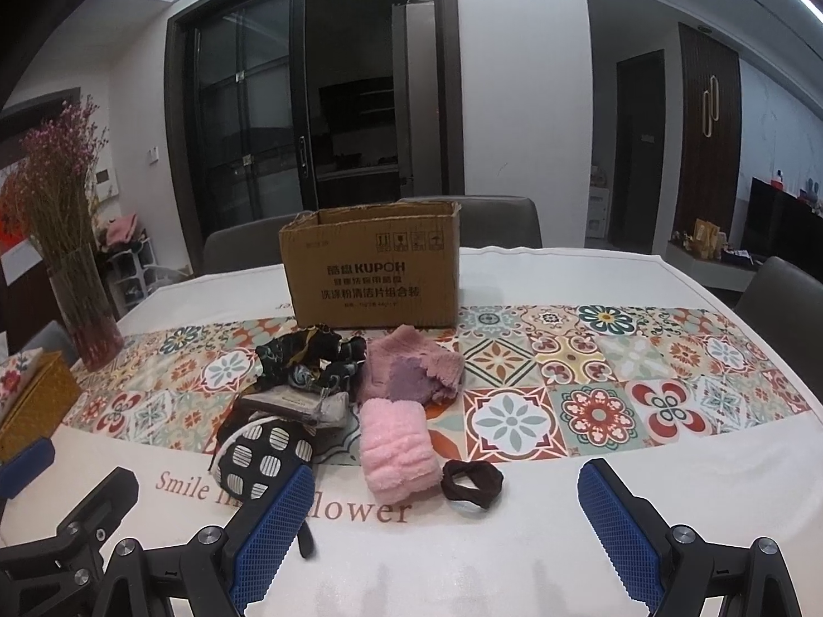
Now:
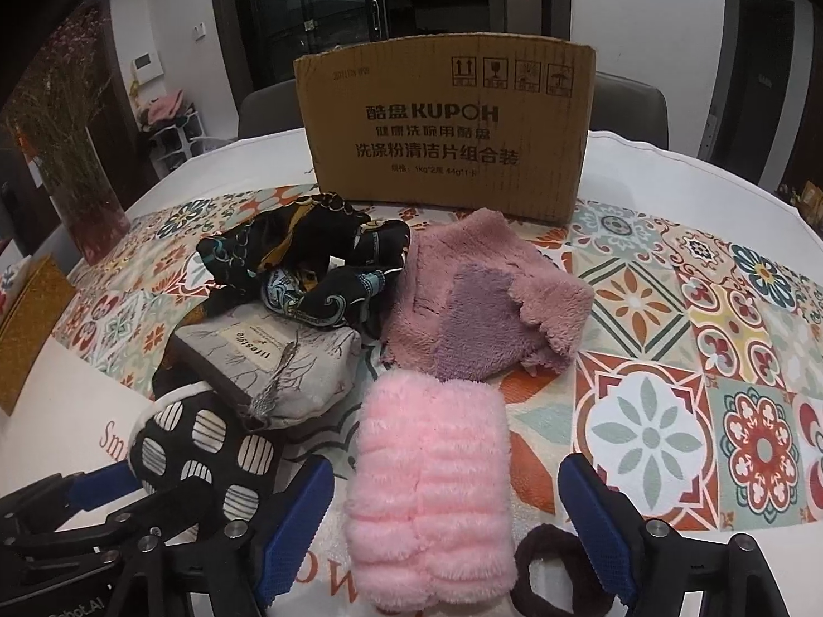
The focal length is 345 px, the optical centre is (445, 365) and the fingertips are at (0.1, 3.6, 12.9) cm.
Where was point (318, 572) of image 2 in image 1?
[342, 511]
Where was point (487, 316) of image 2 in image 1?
[410, 379]
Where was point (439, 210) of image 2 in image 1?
[376, 330]
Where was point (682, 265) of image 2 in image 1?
[534, 331]
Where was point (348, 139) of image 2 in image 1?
[316, 287]
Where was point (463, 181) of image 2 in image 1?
[388, 310]
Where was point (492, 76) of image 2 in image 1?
[399, 244]
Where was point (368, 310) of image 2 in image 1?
[350, 384]
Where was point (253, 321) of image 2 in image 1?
[287, 393]
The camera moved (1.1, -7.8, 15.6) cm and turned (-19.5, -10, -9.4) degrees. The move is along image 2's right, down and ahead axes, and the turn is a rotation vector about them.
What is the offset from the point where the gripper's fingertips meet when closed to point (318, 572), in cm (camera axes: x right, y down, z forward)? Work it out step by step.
Match in image 1: (342, 511)
Lens distortion: too large to triangulate
Estimated depth ≈ 12.5 cm
Right of the camera ≈ -5.7 cm
Down from the camera ≈ 9.2 cm
Offset = (right, down, depth) − fingertips = (-5.7, 9.2, 12.5) − (0.1, 3.6, 12.9) = (-5.8, 5.6, -0.4) cm
Between the fingers? no
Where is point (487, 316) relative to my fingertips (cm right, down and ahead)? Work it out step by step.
Match in image 1: (410, 379)
Lens distortion: small
With the camera's turn undone = (410, 379) rotated by (19.5, 10, 9.4) degrees = (479, 258)
Parallax in y = 258 − 316 = -58 px
Pixels from centre = 258 − 365 = -107 px
Depth = (focal length × move down − pixels from centre × move ahead) ÷ parallax = (345 × (-7.8) − (-107) × 15.6) ÷ (-58) = (-2691 − (-1669.2)) ÷ (-58) = -1021.8 ÷ (-58) = 17.6 cm
Right of the camera = (x − centre x) × depth ÷ focal length = (487 − 445) × 17.6 ÷ 345 = 2.1 cm
Down from the camera = (y − centre y) × depth ÷ focal length = (316 − 365) × 17.6 ÷ 345 = -2.5 cm
Offset = (right, down, depth) − fingertips = (2.1, -2.5, 17.6) − (0.1, 3.6, 12.9) = (2.0, -6.1, 4.7) cm
Between the fingers? no
